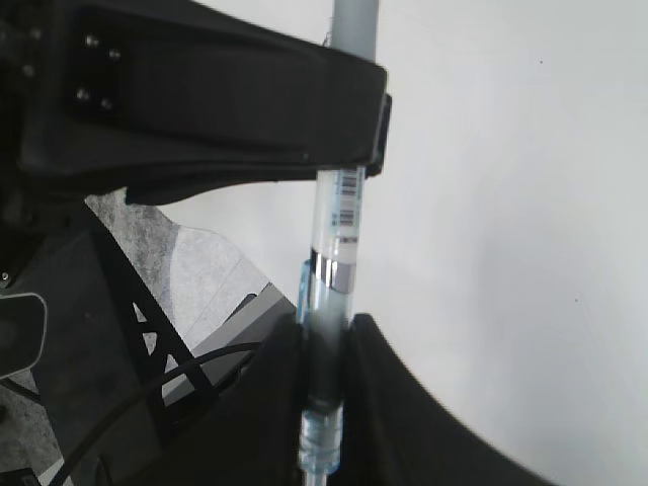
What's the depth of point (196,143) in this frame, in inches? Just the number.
3.7
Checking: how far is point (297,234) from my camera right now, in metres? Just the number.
0.390
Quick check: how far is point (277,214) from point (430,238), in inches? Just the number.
4.8
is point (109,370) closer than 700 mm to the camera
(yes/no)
Yes.
